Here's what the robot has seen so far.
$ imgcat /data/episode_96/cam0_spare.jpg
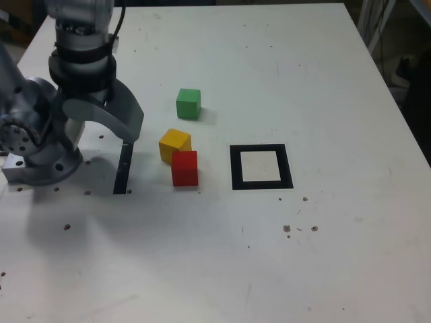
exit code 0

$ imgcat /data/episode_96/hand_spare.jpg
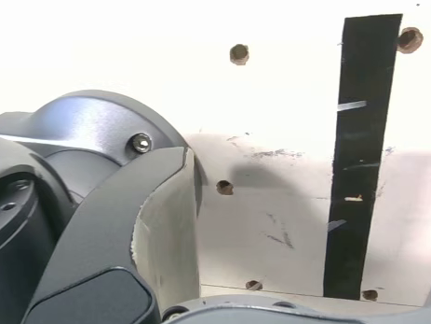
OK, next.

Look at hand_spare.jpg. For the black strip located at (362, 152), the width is 2 cm.
